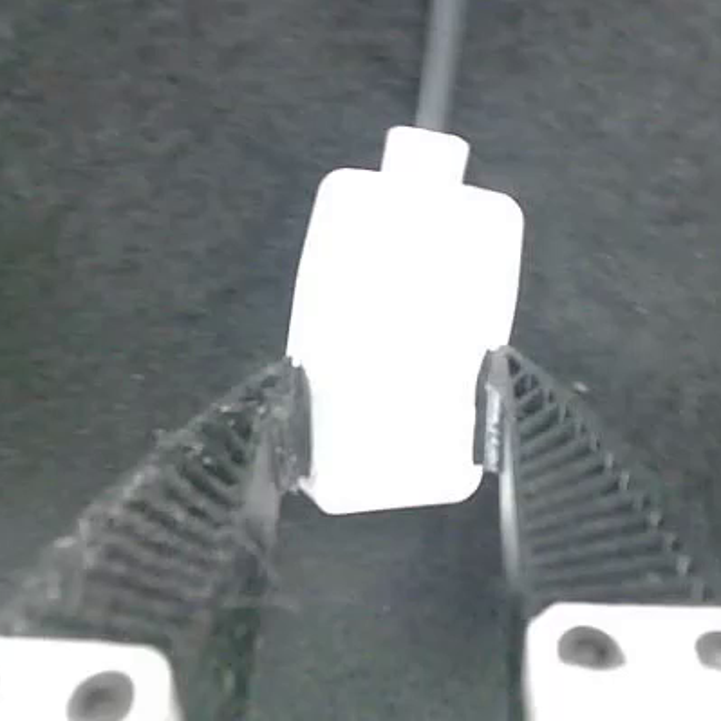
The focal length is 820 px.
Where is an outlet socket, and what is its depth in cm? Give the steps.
Pixel: (407, 308)
Opposite edges: (366, 511), (435, 132)
Span in the image = sqrt((435 - 366)^2 + (511 - 132)^2) = 385 px
Physical span: about 6.0 cm
Distance from the camera = focal length * physical span / span in the image = 820 * 6.0 / 385 = 12.8 cm
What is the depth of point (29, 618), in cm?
8.0
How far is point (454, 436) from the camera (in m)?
0.13
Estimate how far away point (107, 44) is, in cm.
12.9
